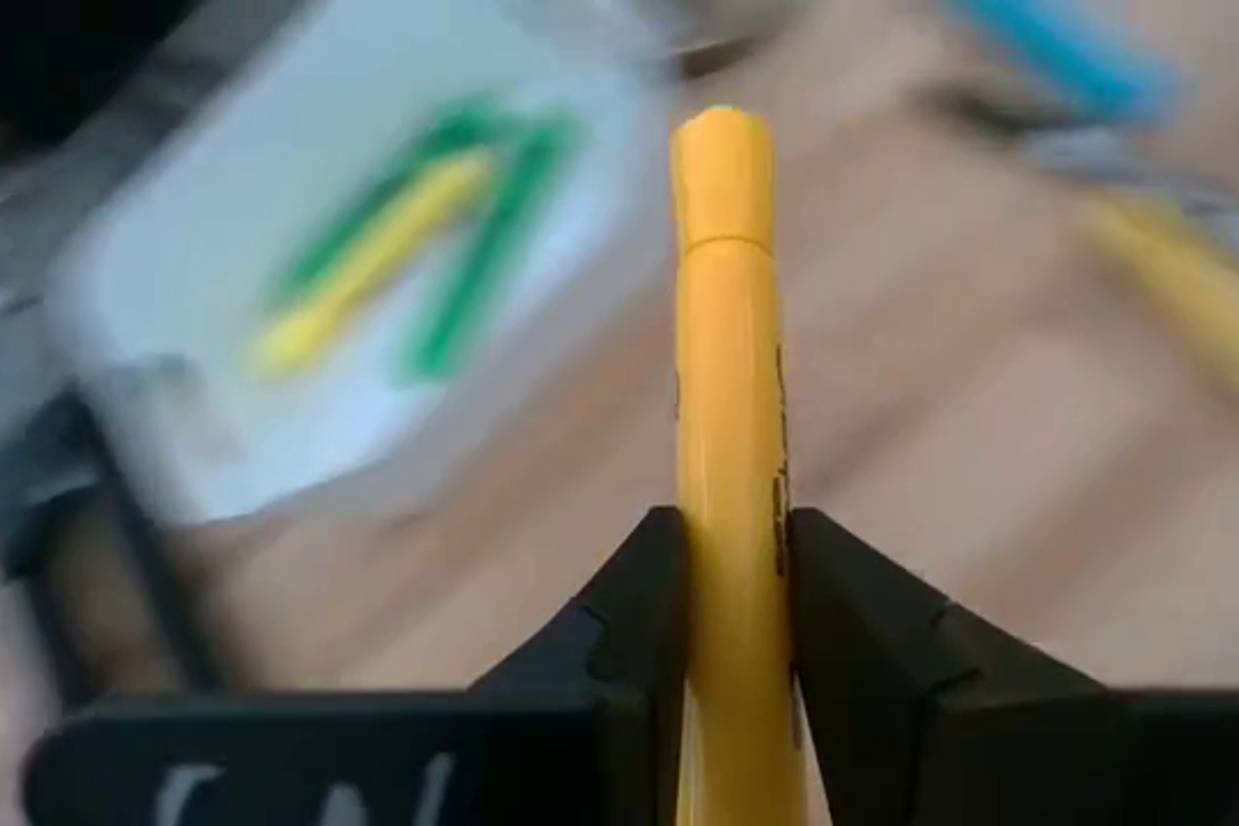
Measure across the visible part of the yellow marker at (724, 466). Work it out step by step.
True size ≈ 1.4 cm
Opposite edges: (681, 467), (784, 466)
Size in the image = sqrt((784 - 681)^2 + (467 - 466)^2) = 103 px
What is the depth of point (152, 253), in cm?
28.1
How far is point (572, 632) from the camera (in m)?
0.07
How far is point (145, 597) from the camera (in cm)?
29.5
